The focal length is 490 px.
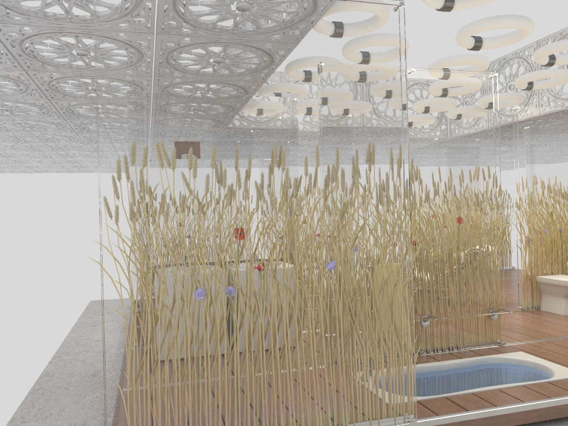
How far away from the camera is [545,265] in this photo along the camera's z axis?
6338 millimetres

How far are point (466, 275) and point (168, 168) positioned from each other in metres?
3.12

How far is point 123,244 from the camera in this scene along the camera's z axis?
2567 mm

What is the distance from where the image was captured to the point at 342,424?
288 centimetres

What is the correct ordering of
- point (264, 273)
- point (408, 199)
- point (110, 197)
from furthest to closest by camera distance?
1. point (408, 199)
2. point (264, 273)
3. point (110, 197)

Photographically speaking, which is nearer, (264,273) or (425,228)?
(264,273)

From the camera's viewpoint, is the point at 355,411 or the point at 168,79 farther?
the point at 355,411

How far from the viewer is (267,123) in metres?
2.78

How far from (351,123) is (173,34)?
3.67ft

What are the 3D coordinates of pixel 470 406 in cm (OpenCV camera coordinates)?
(124, 129, 327)

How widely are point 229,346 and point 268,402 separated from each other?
40 centimetres

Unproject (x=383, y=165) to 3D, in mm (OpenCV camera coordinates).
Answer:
(599, -290, 2975)

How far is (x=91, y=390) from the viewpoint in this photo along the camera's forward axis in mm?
4276

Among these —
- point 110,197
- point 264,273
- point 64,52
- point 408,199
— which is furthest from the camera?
point 64,52

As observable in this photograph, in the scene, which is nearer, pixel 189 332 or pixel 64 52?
pixel 189 332

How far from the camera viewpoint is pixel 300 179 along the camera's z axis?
9.29ft

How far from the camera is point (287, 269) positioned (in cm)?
281

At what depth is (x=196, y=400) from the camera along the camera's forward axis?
2.66 m

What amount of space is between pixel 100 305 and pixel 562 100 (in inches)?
323

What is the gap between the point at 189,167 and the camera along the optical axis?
2664 millimetres

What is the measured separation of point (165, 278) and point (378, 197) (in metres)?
1.33

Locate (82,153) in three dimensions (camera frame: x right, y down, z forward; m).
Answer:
(-4.48, -1.31, 10.93)

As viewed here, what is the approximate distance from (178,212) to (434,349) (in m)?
2.94
